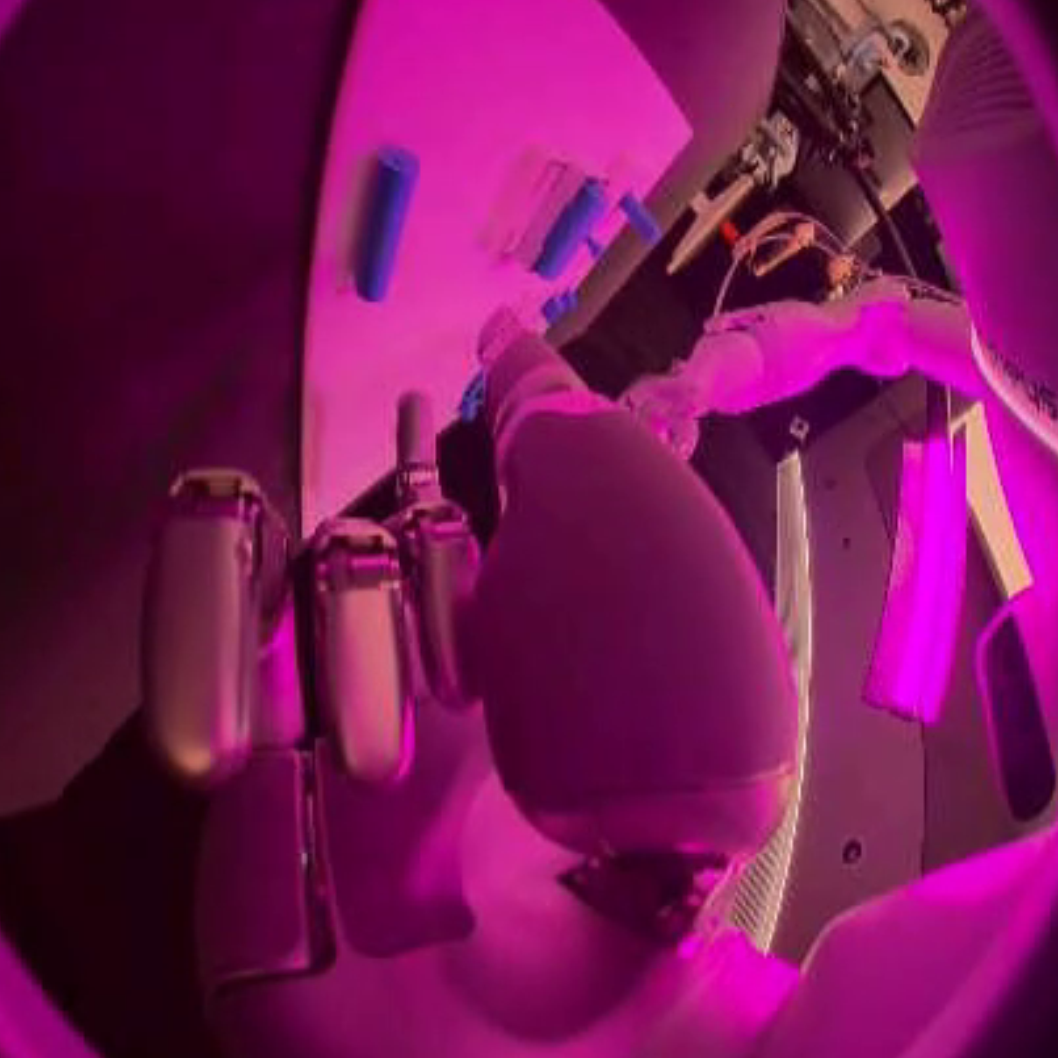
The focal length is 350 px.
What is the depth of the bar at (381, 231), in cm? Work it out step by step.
Actual span: about 4.8 cm
Opposite edges: (367, 301), (398, 149)
Span in pixels = sqrt((398 - 367)^2 + (301 - 149)^2) = 155 px
Distance = focal length * actual span / span in pixels = 350 * 4.8 / 155 = 10.8 cm
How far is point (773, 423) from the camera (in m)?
2.582
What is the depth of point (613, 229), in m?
0.335
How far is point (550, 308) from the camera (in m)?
0.353
